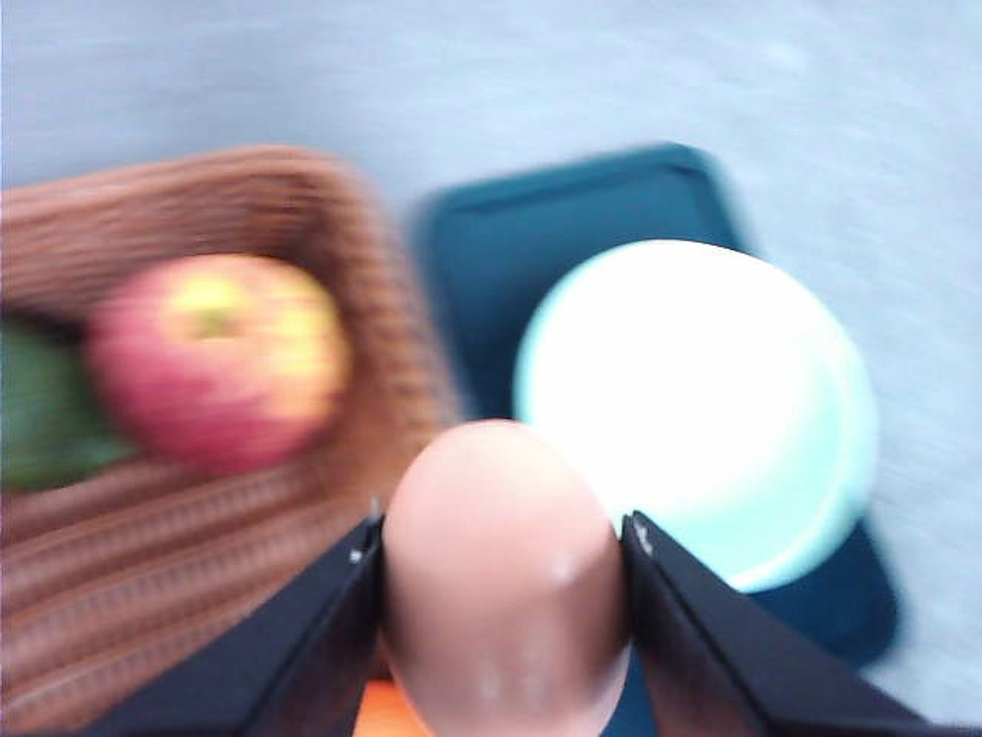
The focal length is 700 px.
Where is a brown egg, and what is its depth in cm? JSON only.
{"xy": [507, 625], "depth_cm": 10.5}
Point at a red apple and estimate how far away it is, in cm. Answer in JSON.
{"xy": [220, 353], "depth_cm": 21.4}
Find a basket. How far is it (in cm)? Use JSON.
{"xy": [134, 564], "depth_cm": 25.6}
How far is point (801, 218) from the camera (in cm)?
38.6
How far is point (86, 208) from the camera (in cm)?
23.9
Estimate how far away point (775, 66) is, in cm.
41.3
